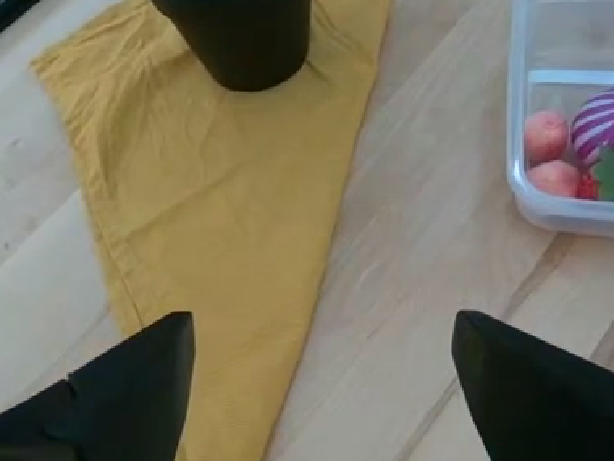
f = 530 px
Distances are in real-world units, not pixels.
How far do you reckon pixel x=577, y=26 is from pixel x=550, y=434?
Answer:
I'd say 13.7 in.
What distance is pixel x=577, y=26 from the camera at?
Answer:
The camera is 13.8 in from pixel x=577, y=26.
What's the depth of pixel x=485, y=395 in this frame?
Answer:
That's 3.7 in.
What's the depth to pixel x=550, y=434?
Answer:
3.0 in, roughly.
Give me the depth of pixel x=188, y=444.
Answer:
Looks like 10.2 in.
